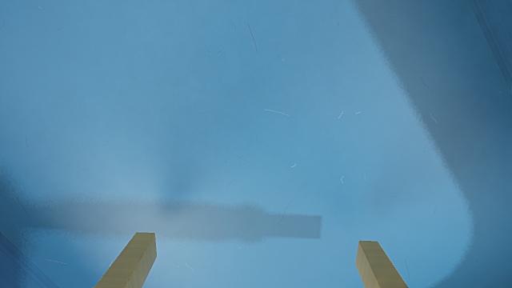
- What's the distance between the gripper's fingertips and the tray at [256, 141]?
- 40 mm
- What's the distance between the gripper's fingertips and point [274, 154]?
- 36 mm
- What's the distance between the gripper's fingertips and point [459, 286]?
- 96 mm
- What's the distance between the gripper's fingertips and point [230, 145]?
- 40 mm
